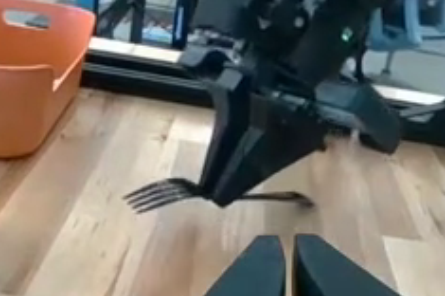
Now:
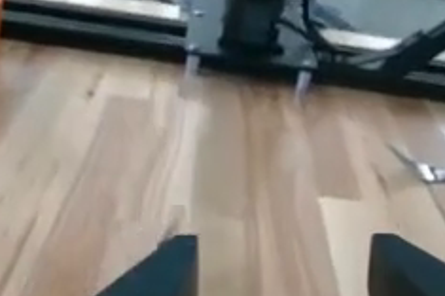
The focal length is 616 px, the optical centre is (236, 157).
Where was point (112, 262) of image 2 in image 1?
[201, 284]
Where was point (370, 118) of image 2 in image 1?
[422, 167]
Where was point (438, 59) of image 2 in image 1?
out of view
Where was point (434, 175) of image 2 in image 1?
out of view
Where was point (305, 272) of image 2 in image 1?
out of view
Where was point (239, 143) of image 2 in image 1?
[303, 185]
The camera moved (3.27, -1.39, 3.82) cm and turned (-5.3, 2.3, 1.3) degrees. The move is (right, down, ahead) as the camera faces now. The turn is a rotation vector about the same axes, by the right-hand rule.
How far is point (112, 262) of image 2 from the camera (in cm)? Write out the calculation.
Match in image 1: (201, 284)
Lens distortion: small
Corrected for the turn = (201, 284) rotated by (5.3, -2.3, -1.3) degrees = (179, 227)
Disparity in x = 179 - 112 = 67 px
Pixels from centre = 179 - 236 = -57 px
Depth = (focal length × move right - pixels from centre × move ahead) / disparity = (616 × 3.27 - (-57) × 3.82) / 67 = (2014.32 - (-217.74)) / 67 = 2232.06 / 67 = 33.3 cm
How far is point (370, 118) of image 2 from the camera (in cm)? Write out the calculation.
Match in image 1: (422, 167)
Lens distortion: small
Corrected for the turn = (422, 167) rotated by (5.3, -2.3, -1.3) degrees = (395, 106)
Disparity in x = 395 - 370 = 25 px
Pixels from centre = 395 - 236 = 159 px
Depth = (focal length × move right - pixels from centre × move ahead) / disparity = (616 × 3.27 - 159 × 3.82) / 25 = (2014.32 - 607.38) / 25 = 1406.94 / 25 = 56.3 cm
